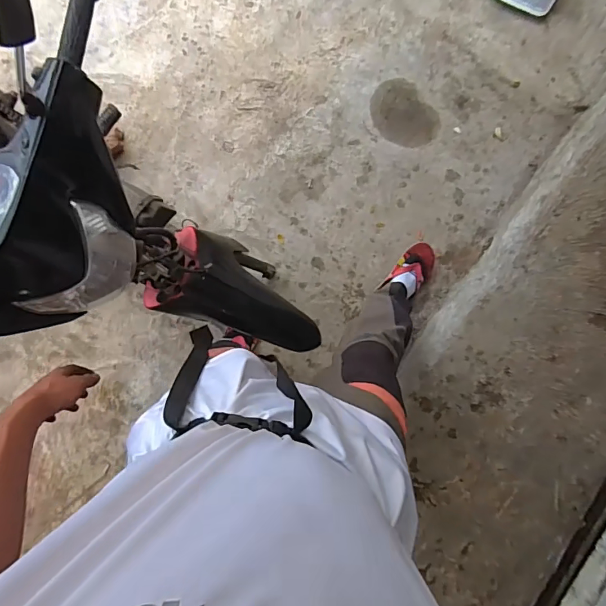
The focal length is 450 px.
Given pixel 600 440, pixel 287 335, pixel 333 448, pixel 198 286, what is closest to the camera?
pixel 333 448

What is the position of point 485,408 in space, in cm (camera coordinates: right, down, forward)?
(49.7, 28.6, 123.5)

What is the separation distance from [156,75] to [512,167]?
3.586 ft

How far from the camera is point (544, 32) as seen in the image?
4.220ft

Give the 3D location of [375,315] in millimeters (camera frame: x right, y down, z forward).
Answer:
(176, 29, 1095)

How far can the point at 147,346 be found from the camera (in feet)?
4.540

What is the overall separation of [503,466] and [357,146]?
0.995 m

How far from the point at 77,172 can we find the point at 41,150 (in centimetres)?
4.6

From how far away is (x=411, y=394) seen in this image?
124.7 centimetres

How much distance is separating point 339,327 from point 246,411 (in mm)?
888

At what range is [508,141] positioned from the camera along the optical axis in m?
1.298

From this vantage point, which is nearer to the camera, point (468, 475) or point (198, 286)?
point (198, 286)

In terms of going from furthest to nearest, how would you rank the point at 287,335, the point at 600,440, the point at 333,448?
the point at 600,440 > the point at 287,335 > the point at 333,448

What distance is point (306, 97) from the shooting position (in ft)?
4.338

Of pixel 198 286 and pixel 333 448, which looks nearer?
pixel 333 448

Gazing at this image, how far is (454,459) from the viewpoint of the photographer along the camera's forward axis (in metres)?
1.246

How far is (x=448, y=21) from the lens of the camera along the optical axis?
128.8cm

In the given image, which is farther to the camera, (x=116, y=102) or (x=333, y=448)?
(x=116, y=102)

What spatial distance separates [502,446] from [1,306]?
47.97 inches

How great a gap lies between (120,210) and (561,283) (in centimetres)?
109.8

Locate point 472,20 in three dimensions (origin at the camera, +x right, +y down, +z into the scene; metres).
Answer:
(0.488, -0.816, 1.287)

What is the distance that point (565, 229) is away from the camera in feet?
3.905

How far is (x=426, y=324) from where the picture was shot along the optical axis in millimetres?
1343
